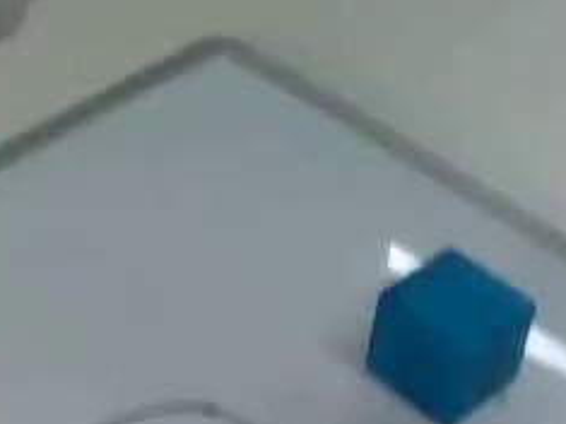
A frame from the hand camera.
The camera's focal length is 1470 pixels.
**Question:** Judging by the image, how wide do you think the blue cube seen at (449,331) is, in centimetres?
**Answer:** To fit around the blue cube seen at (449,331), the fingers should spread 6.8 cm.

